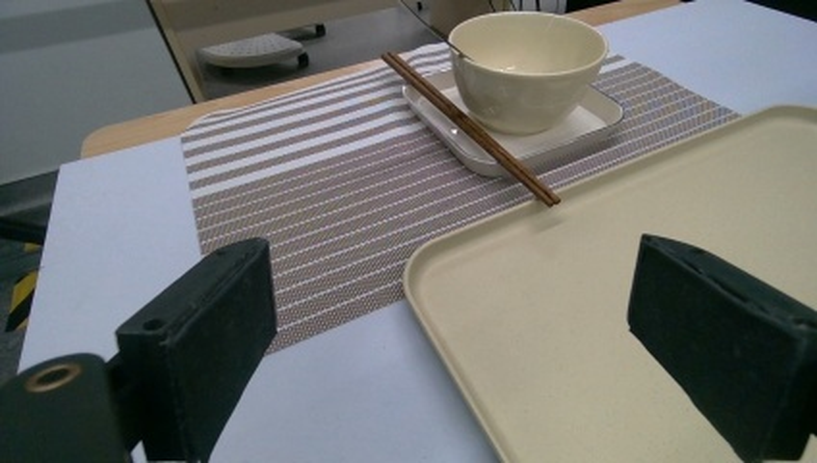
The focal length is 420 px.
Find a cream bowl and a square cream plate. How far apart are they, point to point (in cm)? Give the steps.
Cream bowl: pixel (534, 54), depth ≈ 37.1 cm
Square cream plate: pixel (590, 122), depth ≈ 35.3 cm
Offset in the image plane ≈ 7.7 cm
Depth offset = 37.1 − 35.3 = 1.8 cm
Distance = √(offset in the image plane² + depth offset²) = √(7.7² + 1.8²) = 7.9 cm
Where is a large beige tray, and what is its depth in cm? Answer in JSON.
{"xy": [517, 284], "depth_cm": 24.3}
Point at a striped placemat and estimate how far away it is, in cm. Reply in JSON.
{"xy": [324, 174], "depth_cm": 32.4}
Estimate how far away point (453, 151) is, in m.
0.32
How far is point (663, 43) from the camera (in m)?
0.47
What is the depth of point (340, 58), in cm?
185.4
